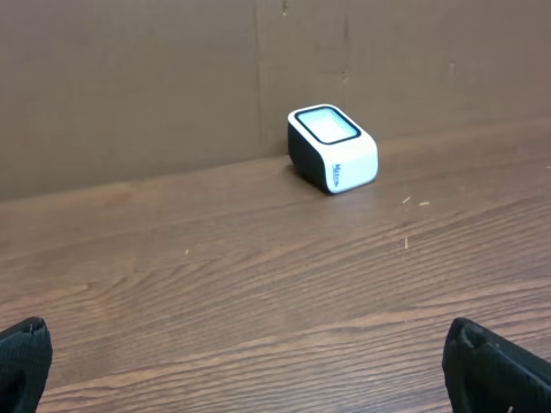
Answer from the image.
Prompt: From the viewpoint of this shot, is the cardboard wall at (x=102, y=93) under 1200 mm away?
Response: Yep.

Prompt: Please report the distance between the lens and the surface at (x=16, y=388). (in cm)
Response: 7.7 cm.

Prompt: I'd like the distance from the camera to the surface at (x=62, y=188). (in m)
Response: 0.581 m.

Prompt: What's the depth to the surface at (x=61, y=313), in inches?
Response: 13.3 in.

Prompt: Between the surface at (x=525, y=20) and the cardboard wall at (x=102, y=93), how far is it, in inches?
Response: 27.8 in.

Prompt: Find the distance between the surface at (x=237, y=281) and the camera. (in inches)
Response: 14.6 in.

